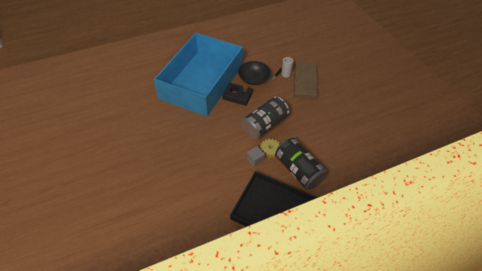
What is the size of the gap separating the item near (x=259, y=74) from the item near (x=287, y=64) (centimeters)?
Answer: 3.7 cm
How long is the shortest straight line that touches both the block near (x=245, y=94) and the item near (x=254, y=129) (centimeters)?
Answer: 5.5 cm
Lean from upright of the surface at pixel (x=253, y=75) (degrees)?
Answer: 88°
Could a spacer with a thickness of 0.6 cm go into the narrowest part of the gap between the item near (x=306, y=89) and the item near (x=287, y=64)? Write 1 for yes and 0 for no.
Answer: 1
